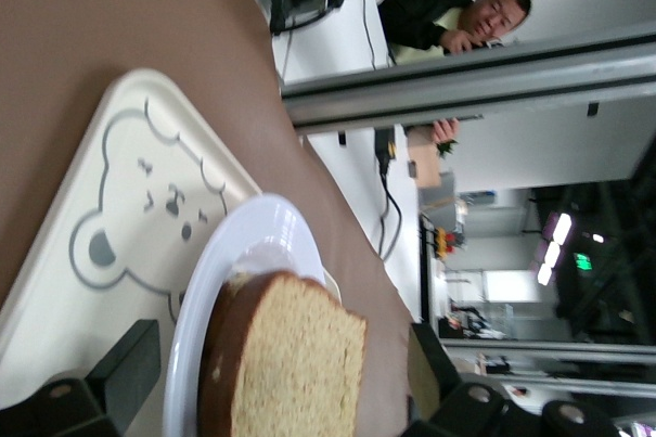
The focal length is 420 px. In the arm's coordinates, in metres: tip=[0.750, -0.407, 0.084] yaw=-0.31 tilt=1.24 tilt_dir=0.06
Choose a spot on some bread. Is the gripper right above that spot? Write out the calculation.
Bread: at (288, 367)
Spot straight below the gripper: (180, 343)
Gap right in the image: about 0.059 m
Gap up in the image: about -0.017 m
Image right, in the arm's axes = (cos(yaw), sin(yaw)) = (cos(-0.31), sin(-0.31)) = (0.952, -0.305)
Image up, in the arm's axes = (-sin(yaw), cos(yaw)) = (0.305, 0.952)
Move = gap right * image right + gap up * image up = 0.059 * (0.952, -0.305) + (-0.017) * (0.305, 0.952) = (0.051, -0.034) m
New position = tip + move = (0.750, -0.407) + (0.051, -0.034) = (0.801, -0.441) m
Distance to move = sqrt(0.051^2 + (-0.034)^2) = 0.061 m
Lined up (within 0.02 m)? 0.061 >= 0.02, so no
